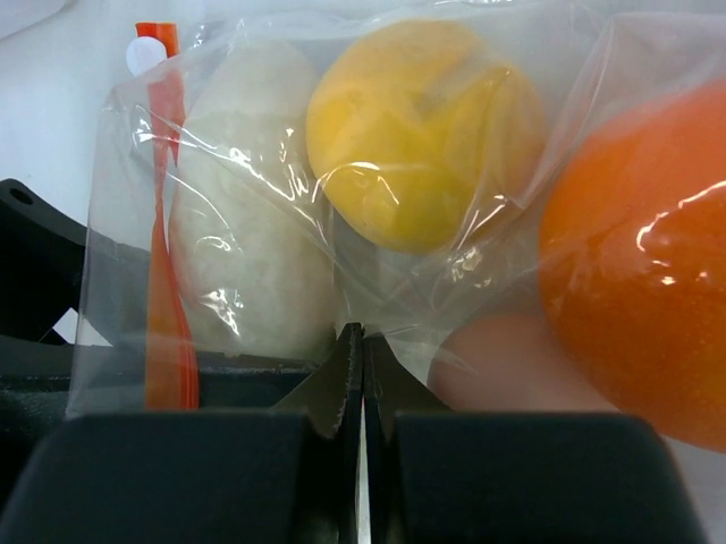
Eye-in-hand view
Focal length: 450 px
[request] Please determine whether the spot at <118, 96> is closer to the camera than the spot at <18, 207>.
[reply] No
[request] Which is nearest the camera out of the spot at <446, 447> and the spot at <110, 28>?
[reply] spot at <446, 447>
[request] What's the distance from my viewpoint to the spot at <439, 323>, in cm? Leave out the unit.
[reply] 17.4
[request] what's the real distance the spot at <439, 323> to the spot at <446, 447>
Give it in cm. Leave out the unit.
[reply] 14.3
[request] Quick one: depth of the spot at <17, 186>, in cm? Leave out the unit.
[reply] 16.3
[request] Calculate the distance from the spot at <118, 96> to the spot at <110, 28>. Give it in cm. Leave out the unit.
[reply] 3.3
